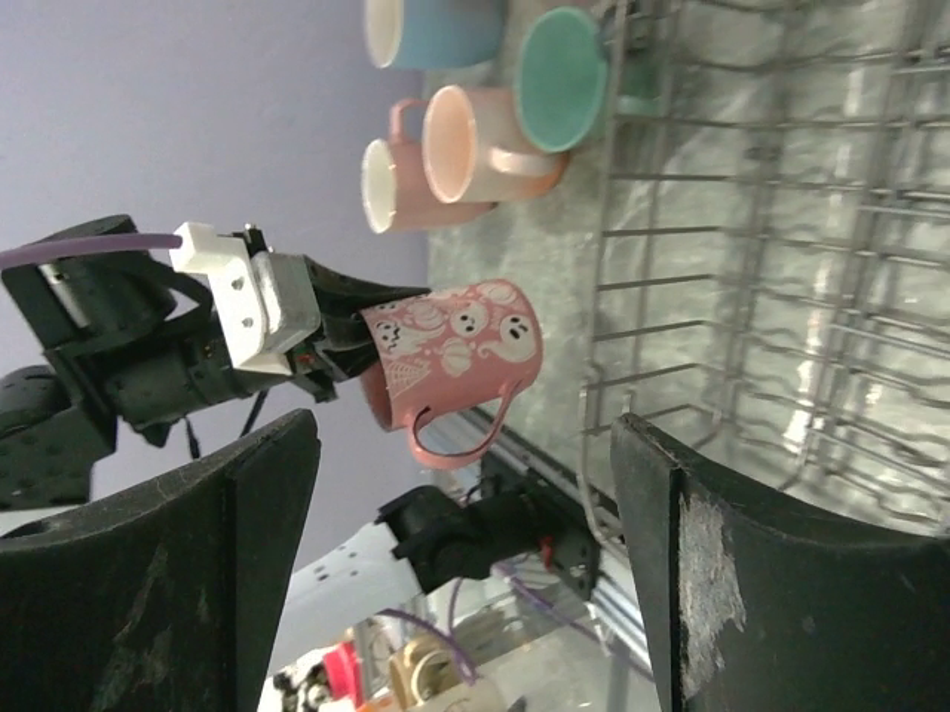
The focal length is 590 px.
**Knock the light blue cup at 410,33 into the mint green cup at 561,73: which way does the mint green cup at 561,73 go on camera, left or right?
A. right
B. left**
A. right

**If the image is given a quarter turn clockwise, would the mint green cup at 561,73 end up above or below the light blue cup at 410,33?
A. above
B. below**
B. below

